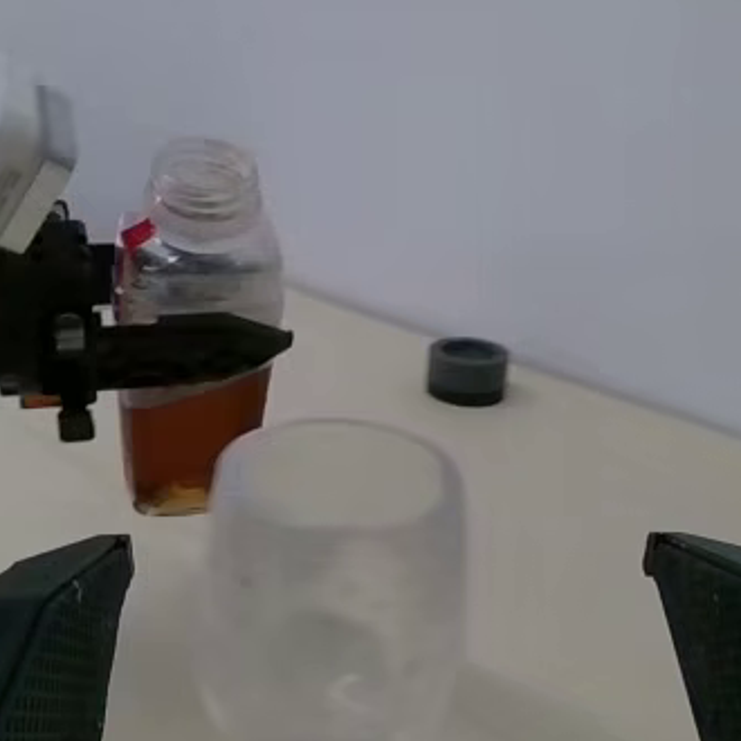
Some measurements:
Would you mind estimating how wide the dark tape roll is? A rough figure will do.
0.06 m.

